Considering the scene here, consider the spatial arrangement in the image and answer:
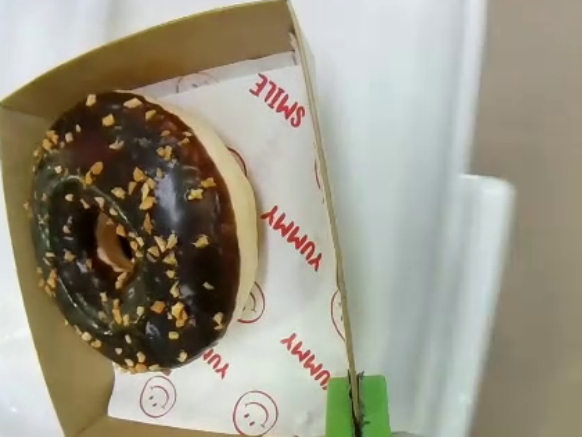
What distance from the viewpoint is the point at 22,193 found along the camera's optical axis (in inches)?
6.89

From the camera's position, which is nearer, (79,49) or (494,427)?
(494,427)

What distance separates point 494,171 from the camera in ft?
0.540

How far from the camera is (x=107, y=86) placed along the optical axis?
0.174 meters

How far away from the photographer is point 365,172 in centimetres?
16.9

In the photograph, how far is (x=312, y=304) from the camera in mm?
179

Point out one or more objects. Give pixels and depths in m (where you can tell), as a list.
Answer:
- chocolate donut (135, 232): 0.149 m
- cardboard box (308, 124)

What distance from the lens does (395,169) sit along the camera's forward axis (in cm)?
16.5

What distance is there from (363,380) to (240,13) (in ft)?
0.376

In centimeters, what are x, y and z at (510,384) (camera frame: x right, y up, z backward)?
(8.3, -6.3, -17.1)

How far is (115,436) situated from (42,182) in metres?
0.113

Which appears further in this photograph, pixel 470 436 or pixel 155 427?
pixel 155 427

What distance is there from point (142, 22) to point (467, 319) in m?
0.169

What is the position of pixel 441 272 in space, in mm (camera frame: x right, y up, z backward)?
(48, -17, -155)

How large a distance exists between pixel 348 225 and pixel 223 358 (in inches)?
2.92

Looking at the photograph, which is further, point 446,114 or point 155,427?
point 155,427

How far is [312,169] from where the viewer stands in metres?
0.174

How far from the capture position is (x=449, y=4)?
14.9cm
